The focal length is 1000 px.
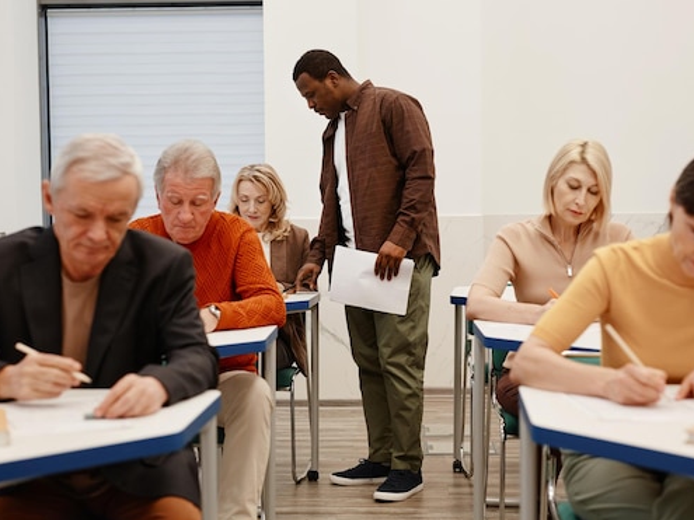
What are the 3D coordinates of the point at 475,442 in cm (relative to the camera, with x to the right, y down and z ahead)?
(42, 60, 328)

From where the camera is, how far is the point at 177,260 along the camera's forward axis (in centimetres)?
221

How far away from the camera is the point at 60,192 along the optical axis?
6.69 feet

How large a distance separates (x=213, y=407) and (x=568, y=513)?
79 centimetres

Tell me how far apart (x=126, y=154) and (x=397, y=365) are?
219 centimetres

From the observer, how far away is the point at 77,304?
2.17 m

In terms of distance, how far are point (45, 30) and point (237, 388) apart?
4.66m

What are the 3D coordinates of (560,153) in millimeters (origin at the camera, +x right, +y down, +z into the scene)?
(713, -356, 3340)

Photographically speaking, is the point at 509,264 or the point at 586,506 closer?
the point at 586,506

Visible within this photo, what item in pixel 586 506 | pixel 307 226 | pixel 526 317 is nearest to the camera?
pixel 586 506

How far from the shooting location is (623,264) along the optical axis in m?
2.20

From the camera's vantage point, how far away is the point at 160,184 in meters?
3.06

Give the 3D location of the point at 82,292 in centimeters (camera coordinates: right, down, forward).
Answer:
(-57, 7, 217)

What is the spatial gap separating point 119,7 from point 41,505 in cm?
535

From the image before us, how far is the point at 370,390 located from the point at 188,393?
2.31 meters

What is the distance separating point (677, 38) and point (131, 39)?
3.57 m

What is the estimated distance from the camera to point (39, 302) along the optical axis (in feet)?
6.92

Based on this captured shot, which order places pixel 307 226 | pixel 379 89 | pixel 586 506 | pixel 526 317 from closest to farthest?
pixel 586 506 < pixel 526 317 < pixel 379 89 < pixel 307 226

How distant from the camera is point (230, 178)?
682 centimetres

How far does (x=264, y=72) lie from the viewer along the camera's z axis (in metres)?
6.15

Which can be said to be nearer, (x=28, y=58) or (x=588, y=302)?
(x=588, y=302)

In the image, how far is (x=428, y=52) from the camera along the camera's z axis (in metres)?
6.06

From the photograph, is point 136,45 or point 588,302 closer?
point 588,302
